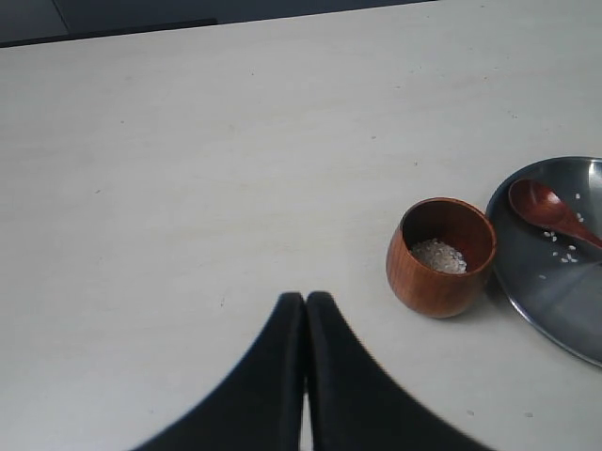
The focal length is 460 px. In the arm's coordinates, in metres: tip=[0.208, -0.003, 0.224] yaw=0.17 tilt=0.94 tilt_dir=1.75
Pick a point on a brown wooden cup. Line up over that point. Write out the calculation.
Brown wooden cup: at (437, 295)
Going straight down, the gripper lands at: (304, 443)
Gap right in the image: about 0.095 m
Gap up in the image: about 0.089 m
Image right, in the arm's axes = (cos(yaw), sin(yaw)) = (cos(0.17), sin(0.17)) = (0.986, 0.169)
Image up, in the arm's axes = (-sin(yaw), cos(yaw)) = (-0.169, 0.986)
Move = gap right * image right + gap up * image up = 0.095 * (0.986, 0.169) + 0.089 * (-0.169, 0.986) = (0.079, 0.104) m
New position = tip + move = (0.208, -0.003) + (0.079, 0.104) = (0.287, 0.101) m
Distance to move = sqrt(0.079^2 + 0.104^2) = 0.131 m
Lined up before the move (within 0.02 m)? 0.131 >= 0.02, so no
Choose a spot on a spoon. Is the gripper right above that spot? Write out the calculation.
Spoon: at (533, 199)
Going straight down, the gripper lands at: (304, 443)
Gap right in the image: about 0.209 m
Gap up in the image: about 0.200 m
Image right, in the arm's axes = (cos(yaw), sin(yaw)) = (cos(0.17), sin(0.17)) = (0.986, 0.169)
Image up, in the arm's axes = (-sin(yaw), cos(yaw)) = (-0.169, 0.986)
Move = gap right * image right + gap up * image up = 0.209 * (0.986, 0.169) + 0.200 * (-0.169, 0.986) = (0.172, 0.233) m
New position = tip + move = (0.208, -0.003) + (0.172, 0.233) = (0.380, 0.230) m
Distance to move = sqrt(0.172^2 + 0.233^2) = 0.290 m
Lined up (within 0.02 m)? 0.290 >= 0.02, so no
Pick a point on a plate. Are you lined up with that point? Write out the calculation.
Plate: at (555, 293)
Going straight down, the gripper lands at: (304, 443)
Gap right in the image: about 0.206 m
Gap up in the image: about 0.111 m
Image right, in the arm's axes = (cos(yaw), sin(yaw)) = (cos(0.17), sin(0.17)) = (0.986, 0.169)
Image up, in the arm's axes = (-sin(yaw), cos(yaw)) = (-0.169, 0.986)
Move = gap right * image right + gap up * image up = 0.206 * (0.986, 0.169) + 0.111 * (-0.169, 0.986) = (0.184, 0.144) m
New position = tip + move = (0.208, -0.003) + (0.184, 0.144) = (0.392, 0.141) m
Distance to move = sqrt(0.184^2 + 0.144^2) = 0.234 m
Lined up (within 0.02 m)? 0.234 >= 0.02, so no
